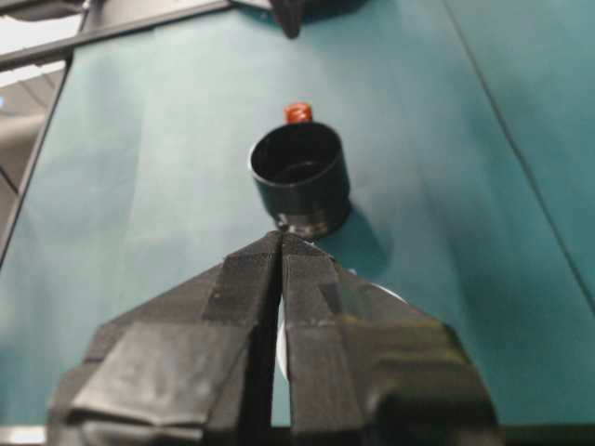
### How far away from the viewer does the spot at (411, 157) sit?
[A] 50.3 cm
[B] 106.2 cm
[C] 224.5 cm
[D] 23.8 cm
A

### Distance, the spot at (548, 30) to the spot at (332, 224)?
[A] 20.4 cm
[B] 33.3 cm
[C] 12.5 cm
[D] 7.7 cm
B

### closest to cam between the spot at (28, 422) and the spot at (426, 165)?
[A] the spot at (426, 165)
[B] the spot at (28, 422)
B

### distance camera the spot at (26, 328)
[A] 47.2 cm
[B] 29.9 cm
A

